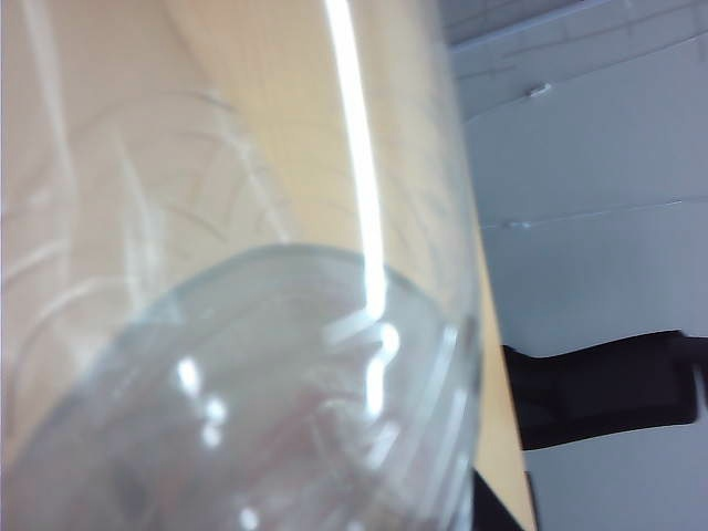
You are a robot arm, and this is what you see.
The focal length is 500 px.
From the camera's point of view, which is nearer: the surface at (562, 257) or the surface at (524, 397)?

The surface at (524, 397)

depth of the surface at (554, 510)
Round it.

1.7m

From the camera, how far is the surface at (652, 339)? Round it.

1.3m

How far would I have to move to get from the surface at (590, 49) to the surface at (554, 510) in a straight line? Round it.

1.5m

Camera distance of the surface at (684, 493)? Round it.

1.5m

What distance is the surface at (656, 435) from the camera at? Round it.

1.5m

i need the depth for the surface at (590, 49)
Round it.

1.5m

